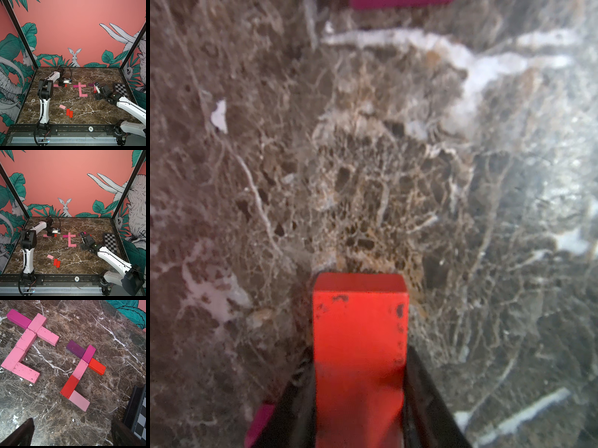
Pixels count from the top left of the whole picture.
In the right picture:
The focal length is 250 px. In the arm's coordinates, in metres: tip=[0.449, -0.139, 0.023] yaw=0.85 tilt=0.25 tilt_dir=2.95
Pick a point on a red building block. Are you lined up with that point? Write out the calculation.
Red building block: at (359, 342)
Spot straight below the gripper: (361, 359)
Offset right in the picture ≈ 0.002 m
Offset up in the picture ≈ 0.018 m
Picture right, in the arm's axes = (cos(yaw), sin(yaw)) = (cos(0.85), sin(0.85)) = (0.660, 0.751)
Picture up, in the arm's axes = (-sin(yaw), cos(yaw)) = (-0.751, 0.660)
Move = offset right * picture right + offset up * picture up = 0.002 * (0.660, 0.751) + 0.018 * (-0.751, 0.660) = (-0.012, 0.013) m
Target = tip + move = (0.449, -0.139) + (-0.012, 0.013) = (0.437, -0.126) m
Distance to move = sqrt((-0.012)^2 + 0.013^2) = 0.018 m
Lined up (within 0.02 m)? 0.018 < 0.02, so yes
